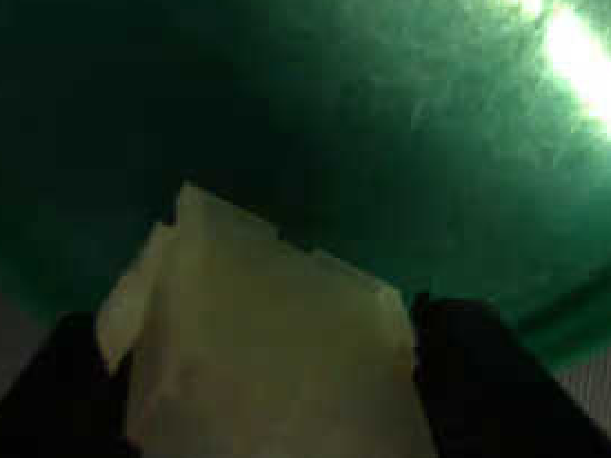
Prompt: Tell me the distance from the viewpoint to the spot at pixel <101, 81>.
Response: ~148 millimeters.

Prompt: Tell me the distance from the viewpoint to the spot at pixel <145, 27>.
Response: ~145 millimeters.

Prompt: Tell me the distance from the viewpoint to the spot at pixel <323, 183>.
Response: ~155 millimeters.

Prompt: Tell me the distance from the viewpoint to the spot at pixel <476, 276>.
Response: ~162 millimeters.

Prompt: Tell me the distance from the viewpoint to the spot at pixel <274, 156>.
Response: ~153 millimeters.

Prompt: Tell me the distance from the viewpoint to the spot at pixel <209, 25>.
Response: ~146 millimeters.

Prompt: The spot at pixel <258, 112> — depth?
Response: ~151 millimeters.

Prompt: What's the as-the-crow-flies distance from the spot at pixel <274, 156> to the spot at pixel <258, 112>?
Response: ~6 millimeters.

